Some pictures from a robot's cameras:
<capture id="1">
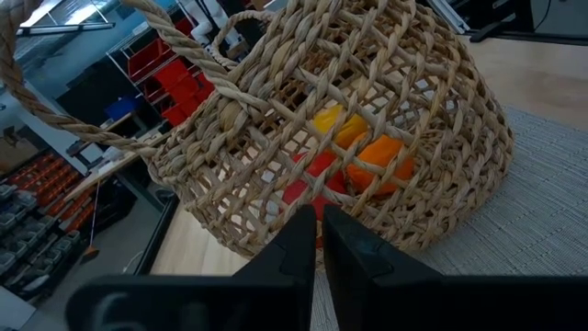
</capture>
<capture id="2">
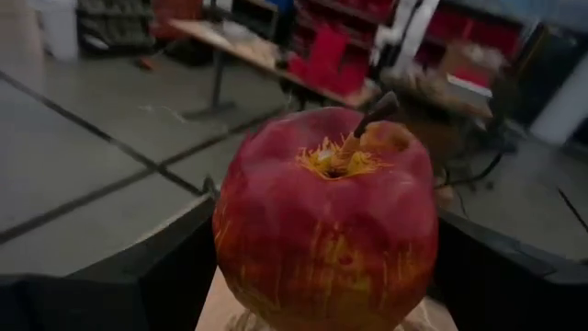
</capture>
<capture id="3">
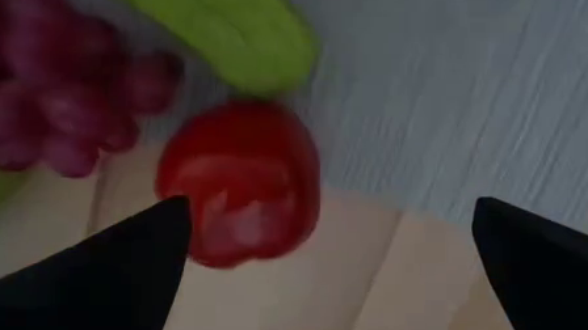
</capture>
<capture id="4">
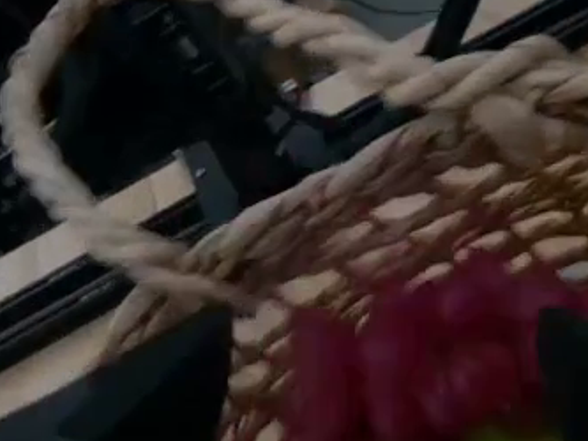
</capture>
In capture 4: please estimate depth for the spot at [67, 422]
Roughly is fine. Estimated at 6 cm.
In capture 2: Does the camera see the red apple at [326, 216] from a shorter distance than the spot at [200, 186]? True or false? True.
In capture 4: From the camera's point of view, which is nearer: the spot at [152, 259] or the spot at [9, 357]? The closer one is the spot at [152, 259].
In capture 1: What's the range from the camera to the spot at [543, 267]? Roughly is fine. Somewhere near 21 cm.
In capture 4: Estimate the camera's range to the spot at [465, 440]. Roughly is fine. 16 cm.
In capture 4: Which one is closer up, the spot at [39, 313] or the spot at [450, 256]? That would be the spot at [450, 256].
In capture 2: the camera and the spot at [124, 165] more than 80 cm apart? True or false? True.
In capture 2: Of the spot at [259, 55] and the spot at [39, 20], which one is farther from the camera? The spot at [39, 20], by depth.
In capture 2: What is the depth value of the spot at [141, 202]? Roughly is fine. It's roughly 186 cm from the lens.
